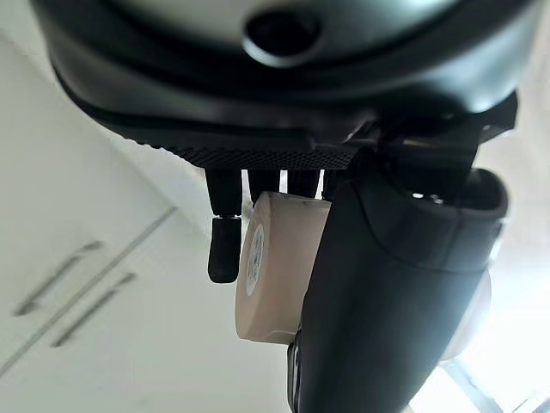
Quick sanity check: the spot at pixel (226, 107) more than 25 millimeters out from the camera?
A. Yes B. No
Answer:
A
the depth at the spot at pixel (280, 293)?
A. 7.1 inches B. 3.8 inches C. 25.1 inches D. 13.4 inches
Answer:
B
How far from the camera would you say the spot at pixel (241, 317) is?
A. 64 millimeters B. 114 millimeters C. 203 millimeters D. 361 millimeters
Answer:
B
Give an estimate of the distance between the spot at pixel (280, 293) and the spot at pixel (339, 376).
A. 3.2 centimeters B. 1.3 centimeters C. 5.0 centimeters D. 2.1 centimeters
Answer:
A
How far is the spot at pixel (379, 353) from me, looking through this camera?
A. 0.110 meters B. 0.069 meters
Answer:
B
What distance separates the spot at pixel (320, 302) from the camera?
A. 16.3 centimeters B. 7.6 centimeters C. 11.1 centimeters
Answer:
B
